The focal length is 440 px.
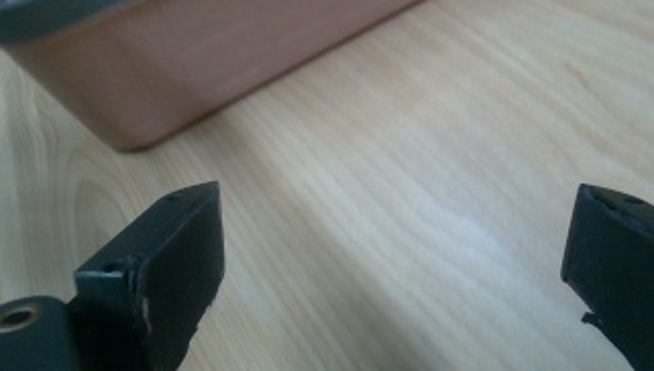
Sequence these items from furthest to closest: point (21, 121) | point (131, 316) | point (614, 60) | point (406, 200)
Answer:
point (21, 121)
point (614, 60)
point (406, 200)
point (131, 316)

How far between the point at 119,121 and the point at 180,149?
31 millimetres

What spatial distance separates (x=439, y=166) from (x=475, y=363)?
0.270ft

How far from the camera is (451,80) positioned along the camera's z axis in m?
0.22

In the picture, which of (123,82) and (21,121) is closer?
(123,82)

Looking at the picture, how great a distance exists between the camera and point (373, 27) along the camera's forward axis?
0.26 metres

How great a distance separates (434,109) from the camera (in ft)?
0.69

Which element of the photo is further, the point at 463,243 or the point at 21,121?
the point at 21,121

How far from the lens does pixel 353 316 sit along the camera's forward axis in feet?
0.52

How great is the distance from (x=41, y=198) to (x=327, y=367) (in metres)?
0.18

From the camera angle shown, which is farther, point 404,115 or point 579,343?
point 404,115

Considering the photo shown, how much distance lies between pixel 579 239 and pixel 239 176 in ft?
0.51

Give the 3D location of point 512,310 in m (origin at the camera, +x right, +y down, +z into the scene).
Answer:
(0.063, 0.042, 0.146)

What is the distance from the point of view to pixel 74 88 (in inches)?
7.75

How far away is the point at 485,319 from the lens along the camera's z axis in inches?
5.75

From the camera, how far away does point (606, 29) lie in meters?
0.22

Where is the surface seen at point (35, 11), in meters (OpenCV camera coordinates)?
(-0.106, -0.064, 0.167)

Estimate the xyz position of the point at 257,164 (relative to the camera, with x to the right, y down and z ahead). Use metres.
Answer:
(-0.033, -0.010, 0.214)

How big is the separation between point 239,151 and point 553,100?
0.15 meters

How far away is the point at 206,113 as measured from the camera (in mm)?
240

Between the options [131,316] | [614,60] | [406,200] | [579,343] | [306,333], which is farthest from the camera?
[614,60]

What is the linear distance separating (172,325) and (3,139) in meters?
0.27

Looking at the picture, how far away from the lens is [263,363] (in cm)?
15.5
